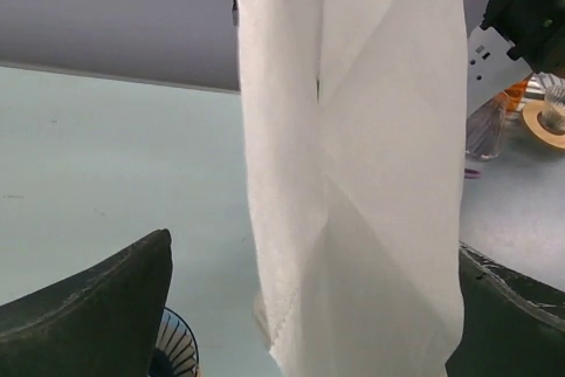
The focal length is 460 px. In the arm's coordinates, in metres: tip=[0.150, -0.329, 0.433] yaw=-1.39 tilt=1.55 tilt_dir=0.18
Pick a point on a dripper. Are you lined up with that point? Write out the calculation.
Dripper: at (164, 370)
Going straight down, the gripper lands at: (296, 239)
Error right in the picture ≈ -0.069 m
Error up in the picture ≈ 0.036 m (measured parallel to the ground, though from here the point appears below the landing spot)
Picture right, in the arm's axes = (cos(yaw), sin(yaw)) = (cos(-1.39), sin(-1.39)) = (0.180, -0.984)
Picture up, in the arm's axes = (-sin(yaw), cos(yaw)) = (0.984, 0.180)
Move = error right * picture right + error up * picture up = -0.069 * (0.180, -0.984) + 0.036 * (0.984, 0.180) = (0.023, 0.074) m
Target = tip + move = (0.150, -0.329) + (0.023, 0.074) = (0.173, -0.255) m
Distance to move = sqrt(0.023^2 + 0.074^2) = 0.077 m
Lined up (within 0.02 m)? 0.077 >= 0.02, so no
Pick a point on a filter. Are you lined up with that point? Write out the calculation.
Filter: at (357, 194)
Going straight down, the gripper lands at: (296, 239)
Error right in the picture ≈ 0.002 m
Error up in the picture ≈ -0.029 m (measured parallel to the ground, though from here the point appears above the landing spot)
Picture right, in the arm's axes = (cos(yaw), sin(yaw)) = (cos(-1.39), sin(-1.39)) = (0.180, -0.984)
Picture up, in the arm's axes = (-sin(yaw), cos(yaw)) = (0.984, 0.180)
Move = error right * picture right + error up * picture up = 0.002 * (0.180, -0.984) + (-0.029) * (0.984, 0.180) = (-0.028, -0.007) m
Target = tip + move = (0.150, -0.329) + (-0.028, -0.007) = (0.122, -0.336) m
Distance to move = sqrt((-0.028)^2 + (-0.007)^2) = 0.029 m
Lined up (within 0.02 m)? 0.029 >= 0.02, so no
